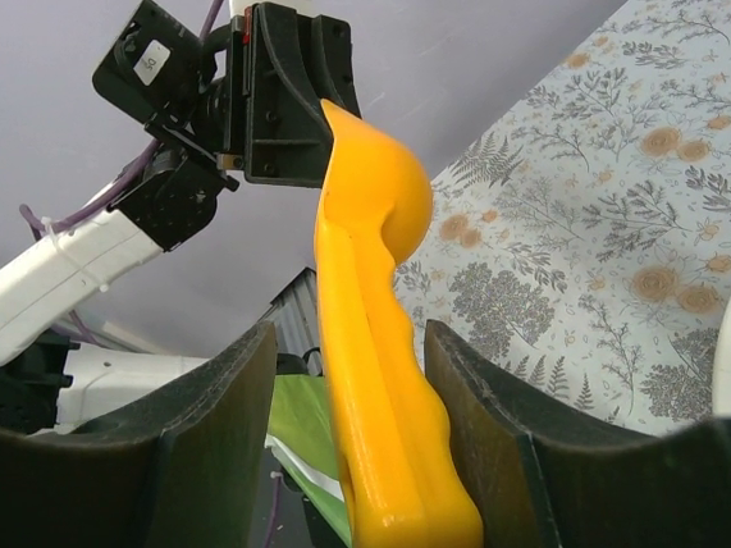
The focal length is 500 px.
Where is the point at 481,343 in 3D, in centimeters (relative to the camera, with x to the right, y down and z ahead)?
(13.3, 8.0, 57.8)

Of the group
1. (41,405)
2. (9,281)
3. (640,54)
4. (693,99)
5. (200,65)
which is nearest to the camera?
(200,65)

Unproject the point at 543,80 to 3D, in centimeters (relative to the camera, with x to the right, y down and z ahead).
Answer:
(26.5, -28.9, 74.8)

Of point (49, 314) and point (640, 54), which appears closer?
point (49, 314)

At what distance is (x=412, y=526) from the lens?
0.086 m

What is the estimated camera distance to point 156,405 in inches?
3.32

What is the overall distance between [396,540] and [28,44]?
707mm

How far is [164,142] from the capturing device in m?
0.357

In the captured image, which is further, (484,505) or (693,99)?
(693,99)

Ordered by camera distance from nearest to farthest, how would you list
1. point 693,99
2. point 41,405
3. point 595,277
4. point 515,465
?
1. point 515,465
2. point 41,405
3. point 595,277
4. point 693,99

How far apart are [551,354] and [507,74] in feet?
1.566

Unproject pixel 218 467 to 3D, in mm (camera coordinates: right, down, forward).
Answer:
(-25, 33, 85)

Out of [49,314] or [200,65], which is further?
[49,314]

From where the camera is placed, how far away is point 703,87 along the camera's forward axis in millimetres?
562

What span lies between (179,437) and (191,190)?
339 millimetres

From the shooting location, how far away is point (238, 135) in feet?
0.972

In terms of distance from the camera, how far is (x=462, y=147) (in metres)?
0.834

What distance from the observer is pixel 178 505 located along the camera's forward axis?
66 millimetres

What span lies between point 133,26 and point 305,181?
0.513ft

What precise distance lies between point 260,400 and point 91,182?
2.251 feet

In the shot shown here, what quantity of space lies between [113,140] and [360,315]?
2.176ft

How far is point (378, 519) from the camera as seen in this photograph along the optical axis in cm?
8.8

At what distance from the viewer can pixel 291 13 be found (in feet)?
0.915
